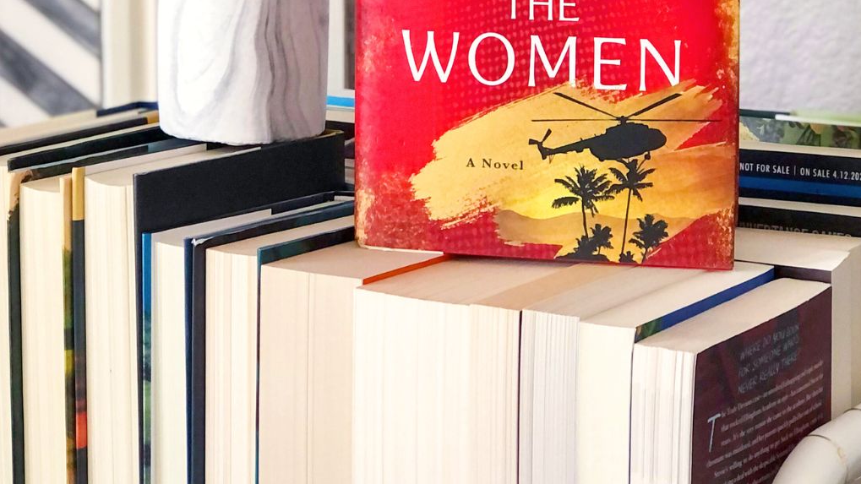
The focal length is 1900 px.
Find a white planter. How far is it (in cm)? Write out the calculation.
Pixel: (241, 55)
Endpoints: (158, 0), (326, 110)
Span in pixels = sqrt((326 - 158)^2 + (110 - 0)^2) = 201 px
True span ≈ 8.4 cm
Depth = focal length * true span / span in pixels = 1900 * 8.4 / 201 = 79.4 cm
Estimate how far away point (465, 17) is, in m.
0.72
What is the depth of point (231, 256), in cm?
71.0
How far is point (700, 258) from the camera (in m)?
0.71
